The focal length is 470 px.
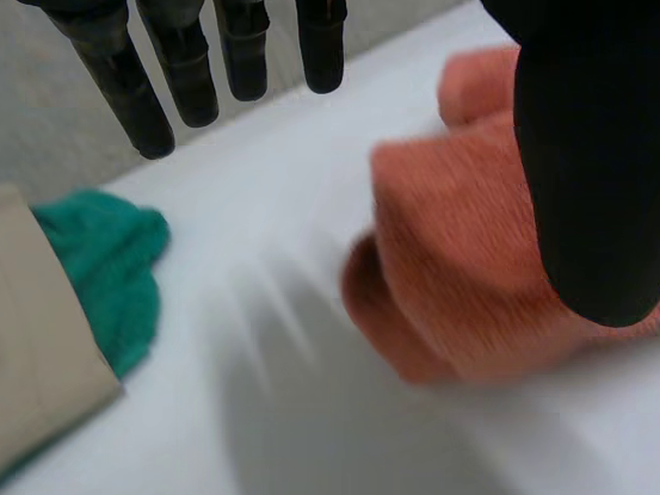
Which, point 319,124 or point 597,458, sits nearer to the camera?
point 597,458

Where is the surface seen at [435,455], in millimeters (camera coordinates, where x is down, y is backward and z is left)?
(68, -153, -34)

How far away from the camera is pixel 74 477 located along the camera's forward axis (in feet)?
0.651

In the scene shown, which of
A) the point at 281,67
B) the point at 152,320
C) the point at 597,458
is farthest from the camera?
the point at 281,67

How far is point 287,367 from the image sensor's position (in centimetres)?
21.0

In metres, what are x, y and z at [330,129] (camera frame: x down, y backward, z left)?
(-0.116, -0.457, 0.000)

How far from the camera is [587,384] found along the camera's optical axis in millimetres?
154

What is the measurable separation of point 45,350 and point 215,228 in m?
0.151

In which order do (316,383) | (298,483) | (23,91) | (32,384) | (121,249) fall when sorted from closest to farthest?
(298,483)
(316,383)
(32,384)
(121,249)
(23,91)

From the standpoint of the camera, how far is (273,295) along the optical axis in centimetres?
25.9

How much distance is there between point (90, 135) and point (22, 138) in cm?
8.0

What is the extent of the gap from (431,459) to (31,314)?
235 mm

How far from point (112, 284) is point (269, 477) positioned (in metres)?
0.178

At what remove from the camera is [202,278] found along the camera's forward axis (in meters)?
0.304

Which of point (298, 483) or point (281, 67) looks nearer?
point (298, 483)

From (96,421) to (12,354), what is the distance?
6.5cm

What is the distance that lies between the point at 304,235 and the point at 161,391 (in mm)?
125

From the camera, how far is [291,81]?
2.277ft

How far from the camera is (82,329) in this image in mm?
254

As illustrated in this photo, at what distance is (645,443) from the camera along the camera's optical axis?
0.446 ft

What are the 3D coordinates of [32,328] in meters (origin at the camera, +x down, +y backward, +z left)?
(0.045, -0.257, 0.164)

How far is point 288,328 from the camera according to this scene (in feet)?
0.759

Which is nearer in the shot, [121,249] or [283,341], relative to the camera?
[283,341]
